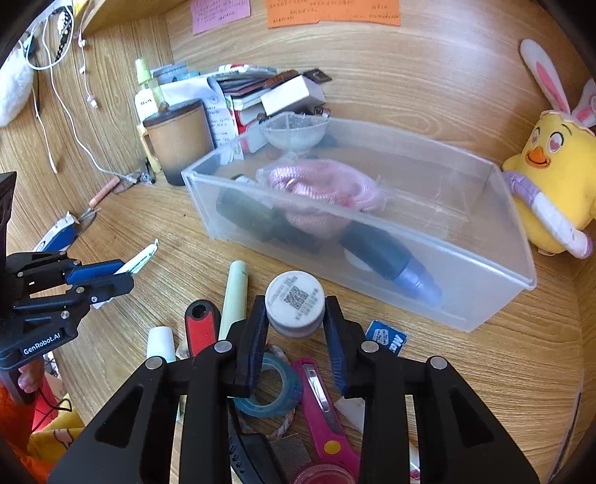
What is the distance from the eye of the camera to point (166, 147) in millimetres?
257

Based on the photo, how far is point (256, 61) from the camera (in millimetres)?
306

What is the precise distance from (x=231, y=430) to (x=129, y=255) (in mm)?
224

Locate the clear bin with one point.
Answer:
(484,298)

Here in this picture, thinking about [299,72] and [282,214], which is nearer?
[282,214]

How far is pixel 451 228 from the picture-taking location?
204mm

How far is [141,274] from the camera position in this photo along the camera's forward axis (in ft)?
0.653

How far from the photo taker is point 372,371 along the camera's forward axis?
66 mm

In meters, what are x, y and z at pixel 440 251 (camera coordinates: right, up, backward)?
(0.074, -0.002, -0.099)

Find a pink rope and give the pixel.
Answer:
(320,194)

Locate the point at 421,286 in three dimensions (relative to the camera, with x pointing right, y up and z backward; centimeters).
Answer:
(7.9, -2.4, -12.6)

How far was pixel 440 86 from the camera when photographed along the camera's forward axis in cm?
21.2

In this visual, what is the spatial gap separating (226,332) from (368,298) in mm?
105

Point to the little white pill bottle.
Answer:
(295, 302)

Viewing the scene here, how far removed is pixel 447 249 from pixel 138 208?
36.7cm

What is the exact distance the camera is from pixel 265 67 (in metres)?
0.289

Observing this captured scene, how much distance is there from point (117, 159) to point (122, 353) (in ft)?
1.321

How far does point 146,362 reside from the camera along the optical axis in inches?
2.41

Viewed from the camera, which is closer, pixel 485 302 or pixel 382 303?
pixel 485 302

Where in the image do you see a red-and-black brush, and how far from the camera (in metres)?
(200, 328), 0.133 metres

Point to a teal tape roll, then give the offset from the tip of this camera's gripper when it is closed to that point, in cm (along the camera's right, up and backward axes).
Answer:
(272, 391), offset (-1.4, -5.4, 0.5)

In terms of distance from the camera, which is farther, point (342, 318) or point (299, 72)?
point (299, 72)

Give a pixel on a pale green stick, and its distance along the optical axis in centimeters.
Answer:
(234,298), 14.9 centimeters
